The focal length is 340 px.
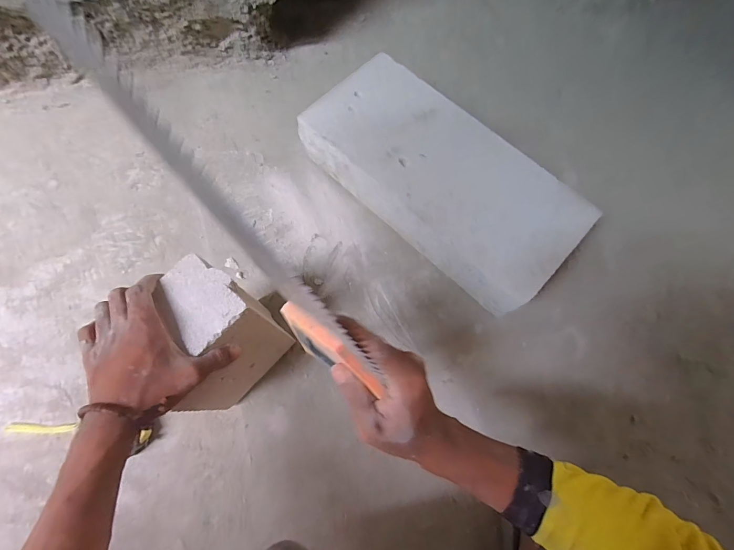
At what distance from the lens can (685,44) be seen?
2.664 feet

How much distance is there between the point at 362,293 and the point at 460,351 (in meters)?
0.186

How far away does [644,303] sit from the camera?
0.561 meters

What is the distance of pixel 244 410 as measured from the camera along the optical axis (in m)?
0.512

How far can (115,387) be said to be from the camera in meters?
0.288

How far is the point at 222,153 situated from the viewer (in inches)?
26.35

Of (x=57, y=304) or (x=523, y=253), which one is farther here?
(x=57, y=304)

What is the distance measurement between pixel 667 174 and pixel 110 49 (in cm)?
139.6

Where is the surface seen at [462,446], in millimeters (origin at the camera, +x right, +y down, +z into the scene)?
(86, 153, 303)

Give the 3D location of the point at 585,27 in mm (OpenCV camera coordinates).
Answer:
(492, -558, 760)

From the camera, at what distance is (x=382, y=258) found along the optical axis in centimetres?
58.8

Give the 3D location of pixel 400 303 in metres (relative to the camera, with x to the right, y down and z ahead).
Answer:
(0.056, 0.047, 0.569)

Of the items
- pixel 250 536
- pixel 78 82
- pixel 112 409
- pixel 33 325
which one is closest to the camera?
pixel 112 409

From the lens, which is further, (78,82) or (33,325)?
(78,82)

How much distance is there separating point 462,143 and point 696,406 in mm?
545

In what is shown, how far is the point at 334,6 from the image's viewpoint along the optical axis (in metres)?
0.791

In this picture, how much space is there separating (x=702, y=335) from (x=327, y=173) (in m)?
0.685

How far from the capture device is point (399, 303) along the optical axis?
569mm

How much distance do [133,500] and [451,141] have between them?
27.85 inches

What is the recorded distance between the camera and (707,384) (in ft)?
1.744

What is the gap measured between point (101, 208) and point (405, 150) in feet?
1.793

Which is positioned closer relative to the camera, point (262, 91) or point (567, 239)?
point (567, 239)

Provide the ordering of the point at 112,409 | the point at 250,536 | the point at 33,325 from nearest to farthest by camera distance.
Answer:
the point at 112,409
the point at 250,536
the point at 33,325
